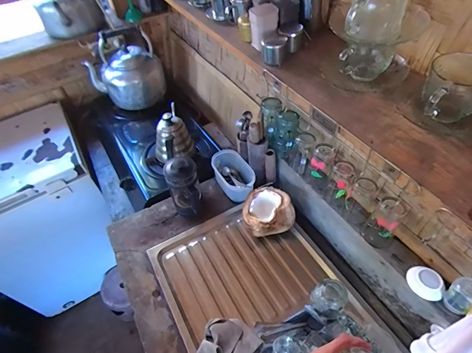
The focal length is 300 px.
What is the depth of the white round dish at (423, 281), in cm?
59.8
